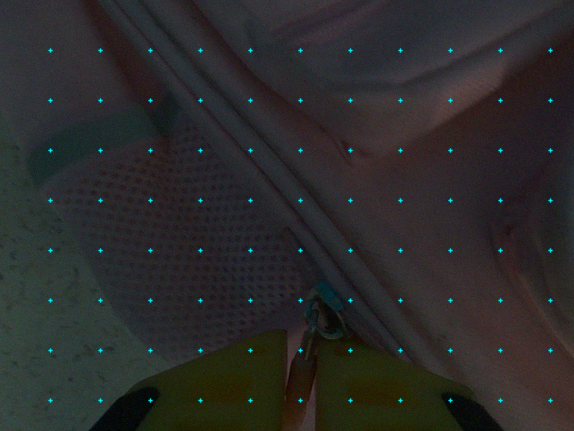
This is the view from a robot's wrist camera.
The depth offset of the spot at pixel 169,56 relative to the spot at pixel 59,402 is -74 millimetres.
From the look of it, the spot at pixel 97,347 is 171 millimetres from the camera.
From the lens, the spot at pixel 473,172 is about 107 millimetres away.
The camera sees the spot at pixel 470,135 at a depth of 107 millimetres.
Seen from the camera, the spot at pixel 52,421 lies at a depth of 168 millimetres.
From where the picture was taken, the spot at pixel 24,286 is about 169 millimetres away.
